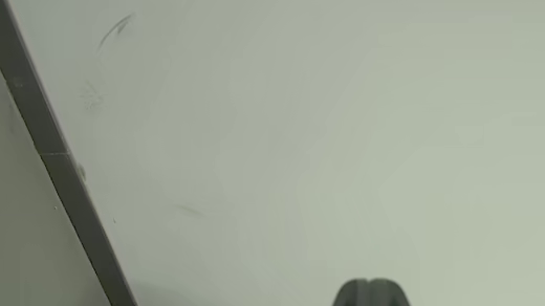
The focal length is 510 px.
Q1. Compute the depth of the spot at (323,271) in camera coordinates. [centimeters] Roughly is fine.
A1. 47 cm

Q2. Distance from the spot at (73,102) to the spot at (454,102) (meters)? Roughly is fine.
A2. 0.32 m

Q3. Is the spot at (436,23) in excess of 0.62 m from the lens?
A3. Nope

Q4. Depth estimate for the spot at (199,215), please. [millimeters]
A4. 489 mm

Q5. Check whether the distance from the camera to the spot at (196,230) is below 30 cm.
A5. Nope

